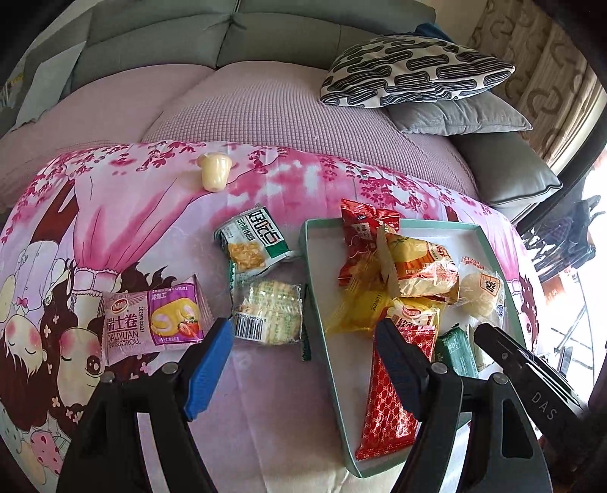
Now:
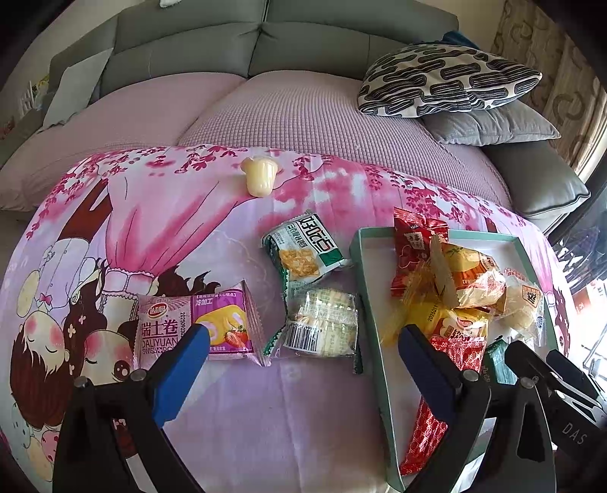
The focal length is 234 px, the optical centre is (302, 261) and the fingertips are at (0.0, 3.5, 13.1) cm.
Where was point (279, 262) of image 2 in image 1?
[228, 255]
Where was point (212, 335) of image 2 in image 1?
[166, 327]
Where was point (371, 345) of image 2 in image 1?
[319, 333]
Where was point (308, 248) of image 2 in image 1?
[255, 241]
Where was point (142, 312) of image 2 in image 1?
[106, 308]
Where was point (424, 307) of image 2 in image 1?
[368, 296]
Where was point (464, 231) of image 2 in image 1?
[421, 220]
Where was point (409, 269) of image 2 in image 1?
[356, 259]
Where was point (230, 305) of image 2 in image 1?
[181, 298]
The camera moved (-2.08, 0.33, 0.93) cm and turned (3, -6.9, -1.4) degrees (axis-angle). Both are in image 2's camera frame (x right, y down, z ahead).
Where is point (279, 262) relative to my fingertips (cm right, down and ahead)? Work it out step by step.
In image 1: (228, 255)
Lens distortion: too large to triangulate
Depth: about 19.5 cm
Right of the camera = (x - centre x) * depth / focal length = (279 - 302) * 19.5 / 234 = -1.9 cm
Down from the camera = (y - centre y) * depth / focal length = (262 - 261) * 19.5 / 234 = 0.1 cm
From the fingertips = (right, down, depth) - fingertips = (-1.9, 0.1, 19.5) - (0.0, 3.5, 13.1) = (-1.9, -3.4, 6.4) cm
Is that point where the fingertips would close? no
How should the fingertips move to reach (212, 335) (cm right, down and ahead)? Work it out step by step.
In image 1: (166, 327)
Lens distortion: too large to triangulate
Depth: about 13.9 cm
Right of the camera: about -5.9 cm
Down from the camera: about 4.8 cm
From the fingertips = (right, down, depth) - fingertips = (-5.9, 4.8, 13.9) - (0.0, 3.5, 13.1) = (-5.9, 1.3, 0.8) cm
Is that point where the fingertips would close? no
